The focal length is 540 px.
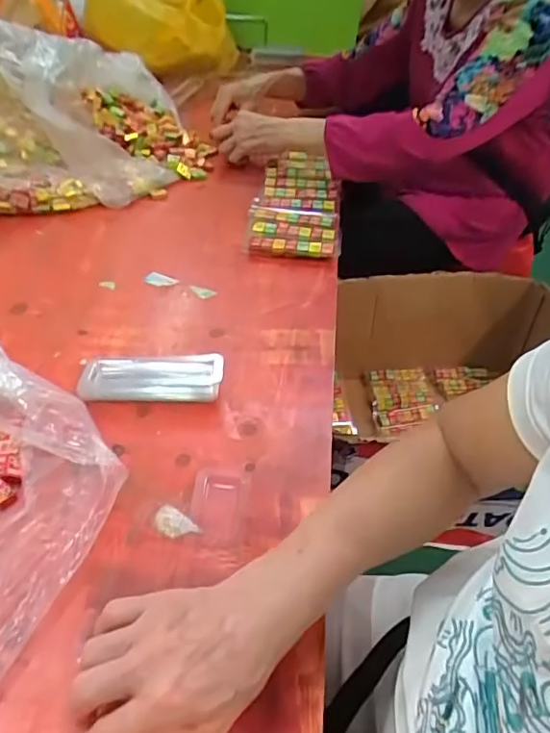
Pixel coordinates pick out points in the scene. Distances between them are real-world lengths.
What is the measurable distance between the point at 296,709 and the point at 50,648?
174mm

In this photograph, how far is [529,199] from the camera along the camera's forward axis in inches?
42.19

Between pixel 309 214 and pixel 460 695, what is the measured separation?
2.164 ft

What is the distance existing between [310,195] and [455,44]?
1.394 feet

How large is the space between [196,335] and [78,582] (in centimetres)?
30.8

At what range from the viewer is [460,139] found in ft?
2.711

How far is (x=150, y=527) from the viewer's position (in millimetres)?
454

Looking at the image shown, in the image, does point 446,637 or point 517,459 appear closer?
point 446,637

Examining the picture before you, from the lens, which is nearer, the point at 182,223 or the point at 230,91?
the point at 182,223

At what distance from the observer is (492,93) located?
82.3cm

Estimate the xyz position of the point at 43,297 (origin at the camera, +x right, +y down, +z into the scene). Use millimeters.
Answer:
(-290, -86, 682)

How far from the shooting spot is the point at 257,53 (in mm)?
1294

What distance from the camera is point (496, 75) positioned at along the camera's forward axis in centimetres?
81.8

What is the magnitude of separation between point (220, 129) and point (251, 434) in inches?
24.28

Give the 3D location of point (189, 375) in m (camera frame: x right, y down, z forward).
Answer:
(-0.085, 0.009, 0.544)

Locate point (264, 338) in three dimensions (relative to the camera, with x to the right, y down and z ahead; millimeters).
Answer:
(-12, -33, 630)

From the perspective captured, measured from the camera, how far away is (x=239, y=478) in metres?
0.488

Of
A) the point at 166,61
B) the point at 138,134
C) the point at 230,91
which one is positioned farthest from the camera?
the point at 166,61

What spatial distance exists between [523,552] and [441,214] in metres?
0.992

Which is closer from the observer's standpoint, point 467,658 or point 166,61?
point 467,658

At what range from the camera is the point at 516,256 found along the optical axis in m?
1.273

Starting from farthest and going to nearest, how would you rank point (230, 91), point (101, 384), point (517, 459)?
point (230, 91)
point (101, 384)
point (517, 459)

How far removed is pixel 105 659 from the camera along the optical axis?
12.62 inches
